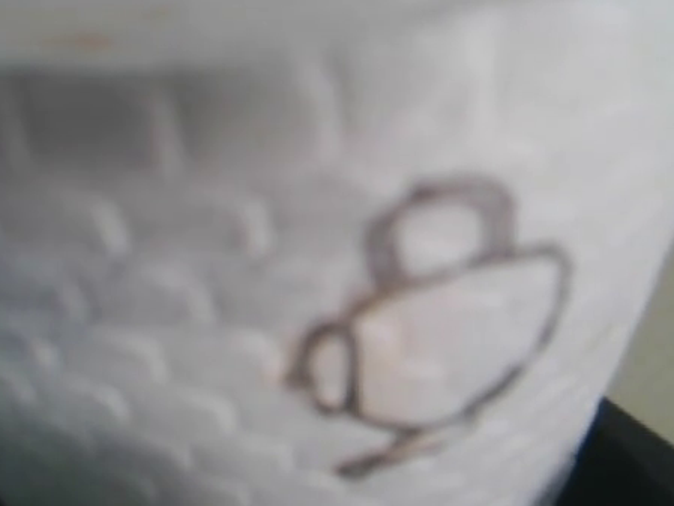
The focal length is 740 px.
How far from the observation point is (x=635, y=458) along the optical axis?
8.2 centimetres

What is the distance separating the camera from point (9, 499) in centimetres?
7.3

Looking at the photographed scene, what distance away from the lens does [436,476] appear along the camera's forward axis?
0.223 feet

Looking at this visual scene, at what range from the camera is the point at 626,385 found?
0.46 m

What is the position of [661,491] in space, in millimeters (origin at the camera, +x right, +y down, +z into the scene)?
(32, 23, 77)

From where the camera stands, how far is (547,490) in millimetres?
83

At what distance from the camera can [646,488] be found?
79 millimetres

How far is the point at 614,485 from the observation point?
0.272 ft

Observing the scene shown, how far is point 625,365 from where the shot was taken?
46.6 centimetres

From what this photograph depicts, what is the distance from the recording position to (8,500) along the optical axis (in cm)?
7.4
